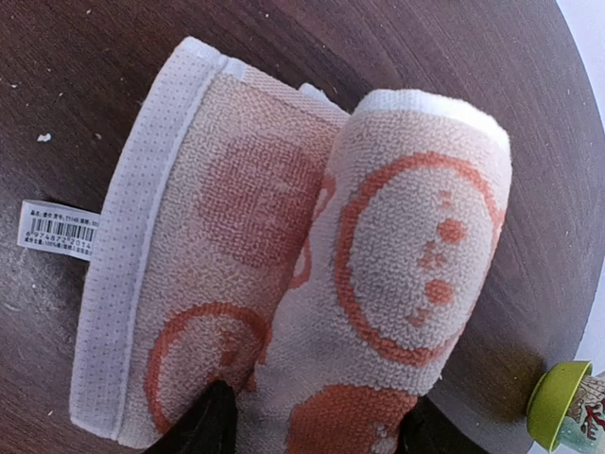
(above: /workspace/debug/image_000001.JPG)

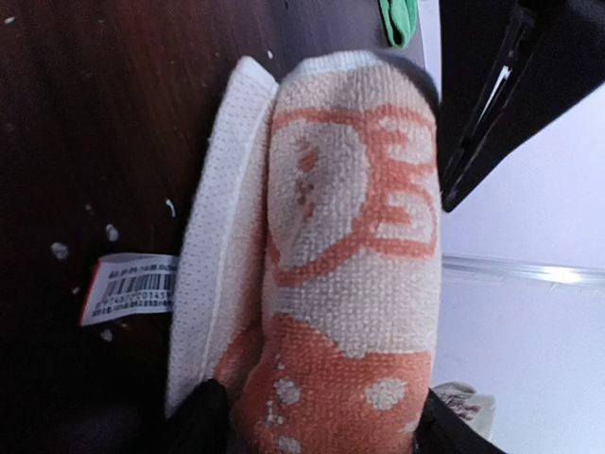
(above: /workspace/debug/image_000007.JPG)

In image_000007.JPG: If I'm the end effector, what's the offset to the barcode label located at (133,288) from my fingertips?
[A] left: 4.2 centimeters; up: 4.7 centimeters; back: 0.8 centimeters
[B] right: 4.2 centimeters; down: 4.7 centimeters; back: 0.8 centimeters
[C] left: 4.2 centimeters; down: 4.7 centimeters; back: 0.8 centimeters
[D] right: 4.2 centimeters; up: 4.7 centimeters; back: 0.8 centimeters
A
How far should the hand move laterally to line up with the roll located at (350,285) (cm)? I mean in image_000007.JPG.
right: 0.8 centimeters
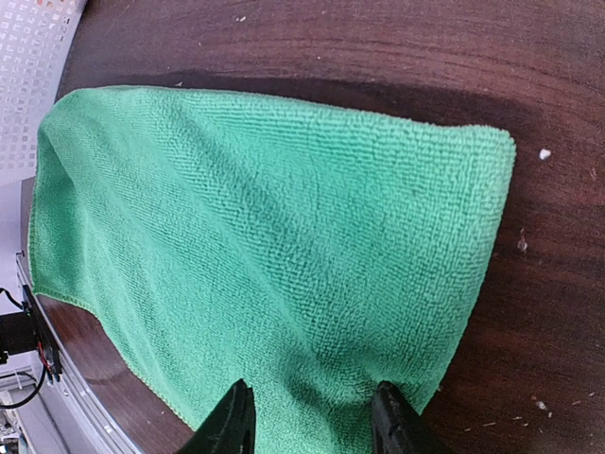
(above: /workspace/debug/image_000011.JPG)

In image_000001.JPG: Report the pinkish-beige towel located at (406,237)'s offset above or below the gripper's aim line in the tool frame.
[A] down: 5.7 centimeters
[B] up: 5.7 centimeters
B
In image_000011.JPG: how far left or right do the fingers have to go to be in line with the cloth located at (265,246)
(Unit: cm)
left: 1.4 centimeters
